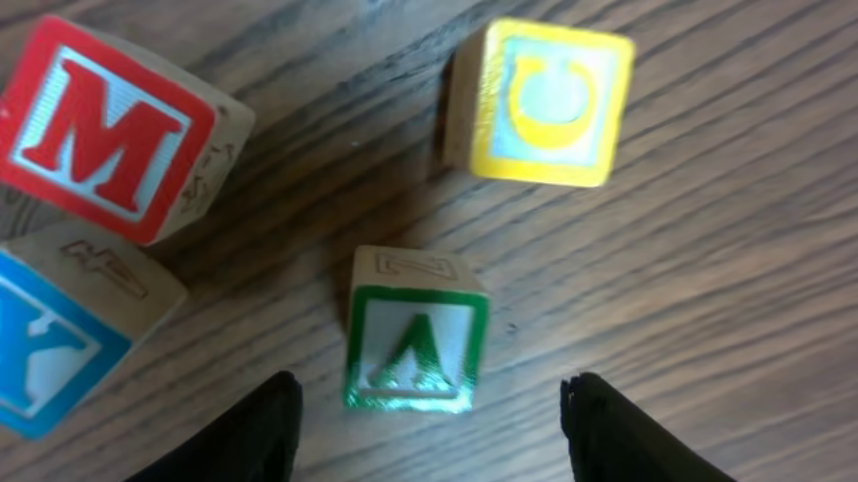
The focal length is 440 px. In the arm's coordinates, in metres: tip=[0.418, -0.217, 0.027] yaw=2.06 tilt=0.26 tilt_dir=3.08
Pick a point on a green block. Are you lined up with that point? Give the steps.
Green block: at (413, 347)
Where the gripper would land: (425, 391)
Gap right in the picture ~ -0.002 m
Gap up in the picture ~ 0.011 m
Picture right, in the arm's axes = (cos(yaw), sin(yaw)) = (cos(2.06), sin(2.06)) = (-0.470, 0.883)
Picture up, in the arm's axes = (-sin(yaw), cos(yaw)) = (-0.883, -0.470)
Move = gap right * picture right + gap up * picture up = -0.002 * (-0.470, 0.883) + 0.011 * (-0.883, -0.470) = (-0.009, -0.007) m
Goal = tip + move = (0.418, -0.217) + (-0.009, -0.007) = (0.409, -0.224) m
Distance to move = sqrt((-0.009)**2 + (-0.007)**2) = 0.011 m
Lined up (within 0.02 m)? 0.011 < 0.02, so yes
